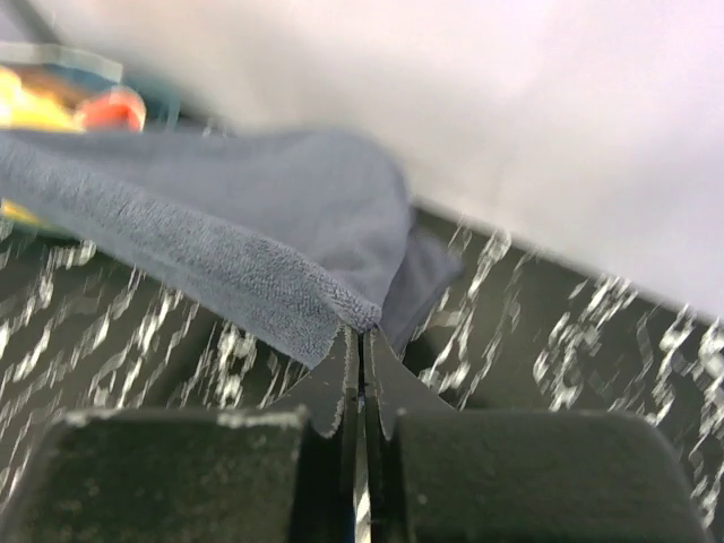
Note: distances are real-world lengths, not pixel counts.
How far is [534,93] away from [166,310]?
0.466 metres

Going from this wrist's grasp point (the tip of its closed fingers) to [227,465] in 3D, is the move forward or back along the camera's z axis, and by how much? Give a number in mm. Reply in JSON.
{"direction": "back", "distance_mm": 116}

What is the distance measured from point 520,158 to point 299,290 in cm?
35.0

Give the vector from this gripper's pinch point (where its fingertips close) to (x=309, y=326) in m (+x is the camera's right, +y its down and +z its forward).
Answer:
(-0.019, -0.001, 0.012)

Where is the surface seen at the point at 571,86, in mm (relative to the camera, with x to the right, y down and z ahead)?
(161, -149, 343)

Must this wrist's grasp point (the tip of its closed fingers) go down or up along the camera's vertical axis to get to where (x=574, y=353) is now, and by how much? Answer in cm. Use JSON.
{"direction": "down", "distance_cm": 6.6}

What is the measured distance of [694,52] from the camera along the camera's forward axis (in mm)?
282

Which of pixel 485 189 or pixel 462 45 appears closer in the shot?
pixel 462 45

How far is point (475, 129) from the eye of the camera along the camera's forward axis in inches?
16.97

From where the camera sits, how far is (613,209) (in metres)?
0.431

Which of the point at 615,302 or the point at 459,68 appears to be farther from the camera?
the point at 615,302

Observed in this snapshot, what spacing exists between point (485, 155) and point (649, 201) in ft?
0.515

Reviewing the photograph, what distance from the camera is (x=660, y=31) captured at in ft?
0.923

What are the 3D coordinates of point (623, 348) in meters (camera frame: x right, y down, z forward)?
(0.286, 0.081, 0.488)

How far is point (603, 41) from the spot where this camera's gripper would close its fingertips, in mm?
290

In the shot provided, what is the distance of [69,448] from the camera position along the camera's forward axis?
0.032 metres

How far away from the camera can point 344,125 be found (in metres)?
0.527

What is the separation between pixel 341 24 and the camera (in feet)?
1.315

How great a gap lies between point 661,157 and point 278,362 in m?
0.419

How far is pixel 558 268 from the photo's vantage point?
1.750 feet

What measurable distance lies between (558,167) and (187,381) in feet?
1.491

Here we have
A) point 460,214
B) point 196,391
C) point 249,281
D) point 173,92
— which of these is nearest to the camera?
point 249,281

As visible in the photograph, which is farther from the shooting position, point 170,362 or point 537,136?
point 170,362

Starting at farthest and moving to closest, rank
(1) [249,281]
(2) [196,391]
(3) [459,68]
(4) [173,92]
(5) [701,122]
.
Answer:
(4) [173,92] → (2) [196,391] → (3) [459,68] → (5) [701,122] → (1) [249,281]

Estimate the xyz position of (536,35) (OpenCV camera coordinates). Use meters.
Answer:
(0.125, -0.177, 0.323)

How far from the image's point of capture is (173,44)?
1.821 ft

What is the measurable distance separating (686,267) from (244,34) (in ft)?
1.720
